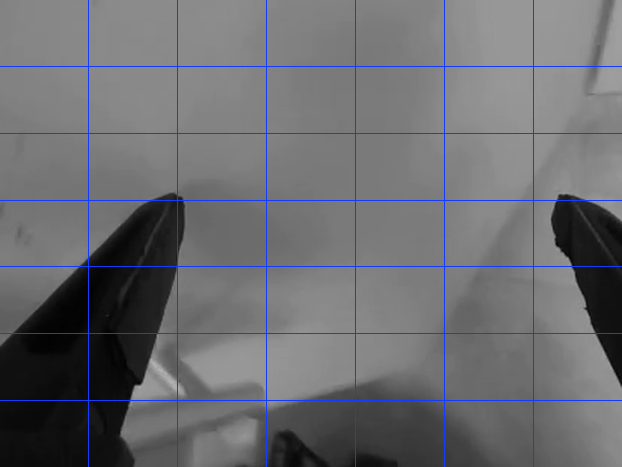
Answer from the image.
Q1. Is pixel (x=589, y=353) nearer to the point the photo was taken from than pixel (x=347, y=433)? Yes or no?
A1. Yes.

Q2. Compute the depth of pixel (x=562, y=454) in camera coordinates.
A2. Estimated at 58.6 cm.

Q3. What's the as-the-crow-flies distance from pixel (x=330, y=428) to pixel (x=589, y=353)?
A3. Around 36.3 cm, point to point.

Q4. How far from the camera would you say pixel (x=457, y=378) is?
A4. 65.4 cm.

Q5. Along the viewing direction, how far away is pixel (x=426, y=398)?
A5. The camera is 66.7 cm from pixel (x=426, y=398).

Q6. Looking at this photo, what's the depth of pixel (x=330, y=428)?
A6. About 72.1 cm.

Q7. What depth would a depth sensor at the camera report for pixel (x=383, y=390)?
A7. Approximately 69.8 cm.

